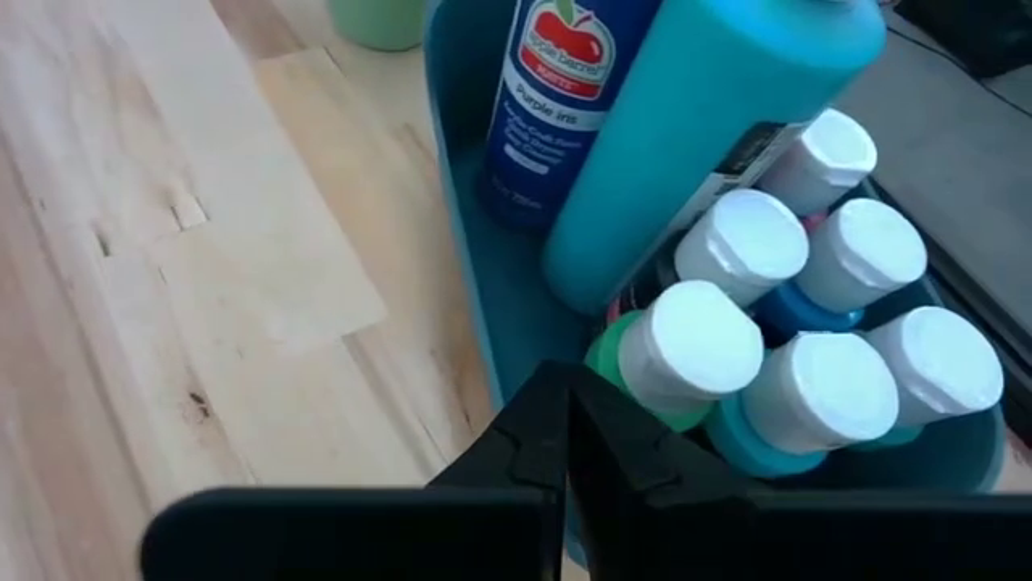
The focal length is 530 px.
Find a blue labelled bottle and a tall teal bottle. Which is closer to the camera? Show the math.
Blue labelled bottle: pixel (574, 37), depth ≈ 15.2 cm
Tall teal bottle: pixel (747, 63), depth ≈ 11.3 cm
Compare the depths: 11.3 < 15.2
Answer: tall teal bottle
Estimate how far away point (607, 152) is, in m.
0.16
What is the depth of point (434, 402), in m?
0.20
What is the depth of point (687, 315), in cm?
11.9
